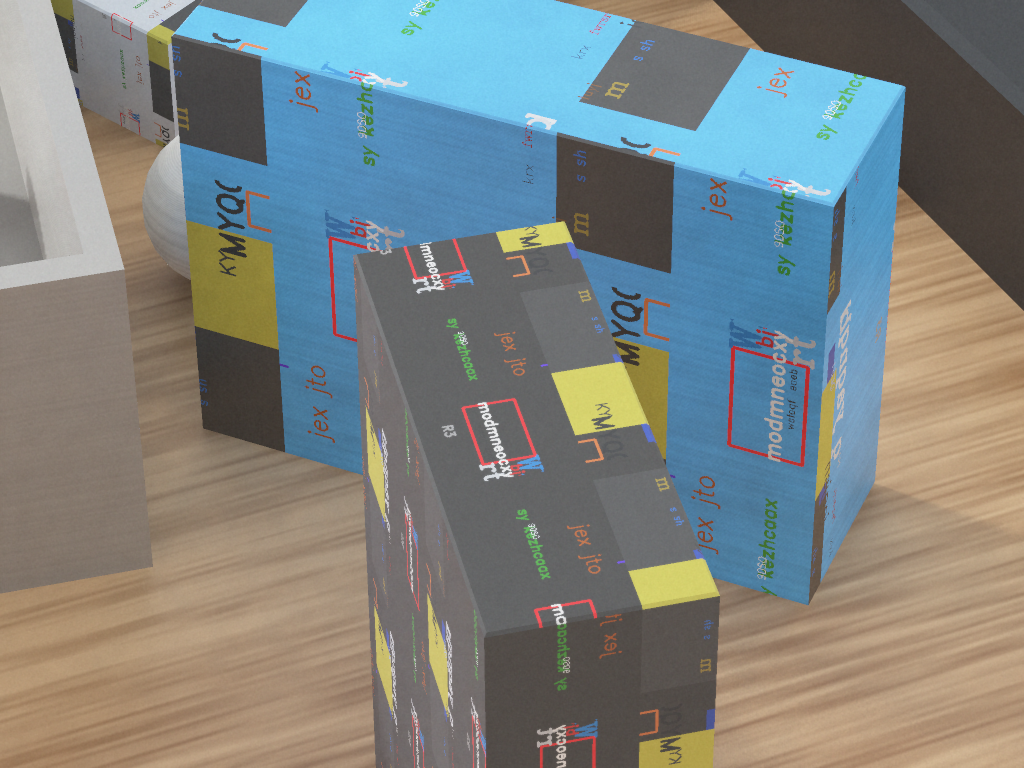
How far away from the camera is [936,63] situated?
4.119 feet

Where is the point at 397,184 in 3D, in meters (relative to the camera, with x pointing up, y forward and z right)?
(0.060, 1.109, -0.034)

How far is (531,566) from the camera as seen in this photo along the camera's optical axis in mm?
870

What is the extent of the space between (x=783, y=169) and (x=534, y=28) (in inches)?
3.90

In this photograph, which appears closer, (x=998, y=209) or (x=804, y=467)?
(x=804, y=467)

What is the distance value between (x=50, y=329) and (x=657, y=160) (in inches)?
7.33

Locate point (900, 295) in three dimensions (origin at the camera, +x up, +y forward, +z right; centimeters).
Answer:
(3.0, 126.2, 13.2)

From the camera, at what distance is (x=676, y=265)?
1.08m

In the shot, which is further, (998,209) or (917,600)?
(998,209)

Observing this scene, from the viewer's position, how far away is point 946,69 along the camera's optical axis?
1.25 meters

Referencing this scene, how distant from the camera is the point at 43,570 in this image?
45.40 inches

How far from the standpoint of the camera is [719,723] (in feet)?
3.64

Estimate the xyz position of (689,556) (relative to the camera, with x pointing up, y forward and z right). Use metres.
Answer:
(-0.041, 0.872, 0.042)

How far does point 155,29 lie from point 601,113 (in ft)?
0.89

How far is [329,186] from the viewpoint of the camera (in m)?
1.12

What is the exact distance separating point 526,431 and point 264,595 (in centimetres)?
26.6

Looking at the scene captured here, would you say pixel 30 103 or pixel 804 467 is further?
pixel 30 103

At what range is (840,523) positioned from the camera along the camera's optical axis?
3.804 ft

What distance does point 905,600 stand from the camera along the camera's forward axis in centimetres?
115.0

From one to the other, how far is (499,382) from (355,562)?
0.26 meters

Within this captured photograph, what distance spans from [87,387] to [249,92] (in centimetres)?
10.1
